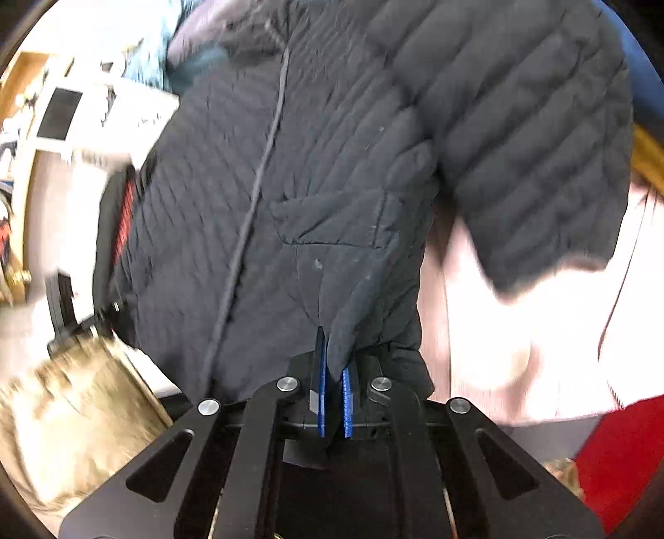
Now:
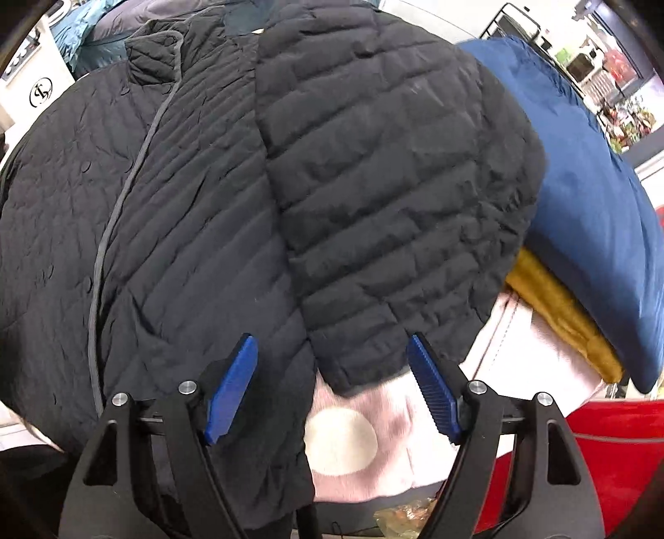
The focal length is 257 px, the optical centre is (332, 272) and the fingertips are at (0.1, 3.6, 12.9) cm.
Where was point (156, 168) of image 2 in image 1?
[295, 108]
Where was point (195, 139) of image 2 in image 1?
[323, 78]
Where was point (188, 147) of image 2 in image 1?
[319, 85]
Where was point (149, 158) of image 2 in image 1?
[287, 105]
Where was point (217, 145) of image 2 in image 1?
[342, 75]
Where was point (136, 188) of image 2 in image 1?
[283, 126]
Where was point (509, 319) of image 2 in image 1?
[651, 214]
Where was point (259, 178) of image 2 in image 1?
[379, 79]
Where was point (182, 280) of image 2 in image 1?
[331, 161]
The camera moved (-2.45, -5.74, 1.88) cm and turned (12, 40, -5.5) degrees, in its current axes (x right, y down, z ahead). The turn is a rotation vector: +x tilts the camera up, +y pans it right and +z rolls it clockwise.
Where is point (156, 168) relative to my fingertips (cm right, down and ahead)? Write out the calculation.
In image 1: (295, 108)
Lens distortion: too large to triangulate
Depth ~ 20.6 cm
Right of the camera ~ -18.5 cm
Down from the camera ~ -11.0 cm
Offset = (right, down, depth) - fingertips = (-18.5, -11.0, 20.6) - (0.1, 3.6, 12.9) = (-18.6, -14.6, 7.7) cm
Between the fingers? no
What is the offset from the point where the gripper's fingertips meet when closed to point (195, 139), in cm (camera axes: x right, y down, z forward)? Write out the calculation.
In image 1: (323, 78)
Lens distortion: too large to triangulate
Depth ~ 22.1 cm
Right of the camera ~ -14.8 cm
Down from the camera ~ -14.4 cm
Offset = (right, down, depth) - fingertips = (-14.8, -14.4, 22.1) - (0.1, 3.6, 12.9) = (-14.9, -18.0, 9.2) cm
Between the fingers? no
